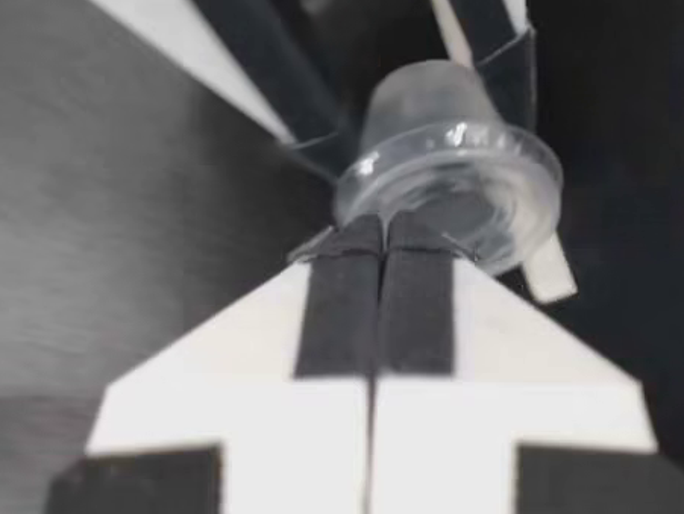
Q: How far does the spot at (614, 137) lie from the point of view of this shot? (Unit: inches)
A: Close to 8.3 inches.
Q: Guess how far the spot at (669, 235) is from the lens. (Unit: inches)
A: 7.9 inches from the camera.
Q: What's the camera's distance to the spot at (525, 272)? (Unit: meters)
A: Looks like 0.211 meters.
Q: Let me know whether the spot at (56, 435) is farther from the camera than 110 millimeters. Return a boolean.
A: true
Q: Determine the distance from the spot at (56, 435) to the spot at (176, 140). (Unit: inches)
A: 3.3 inches
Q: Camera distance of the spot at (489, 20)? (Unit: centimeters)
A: The spot at (489, 20) sits about 17.1 centimeters away.
